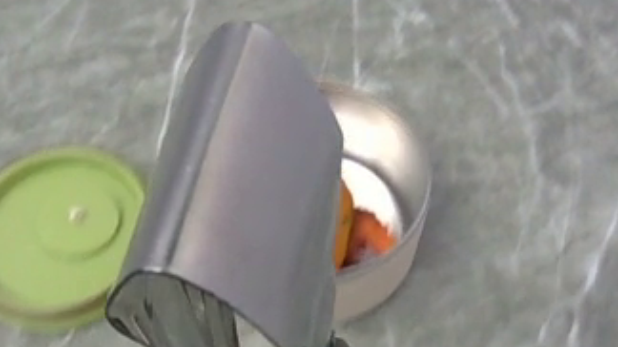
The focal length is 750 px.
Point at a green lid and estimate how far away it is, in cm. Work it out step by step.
Location: (48, 227)
Edges: (13, 323), (77, 147)
Span in pixels = sqrt((77 - 13)**2 + (323 - 147)**2) = 187 px
Actual span ~ 10.9 cm
Distance = focal length * actual span / span in pixels = 750 * 10.9 / 187 = 43.7 cm
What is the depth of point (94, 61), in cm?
49.1
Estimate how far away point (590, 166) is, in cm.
43.8
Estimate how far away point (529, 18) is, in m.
0.494
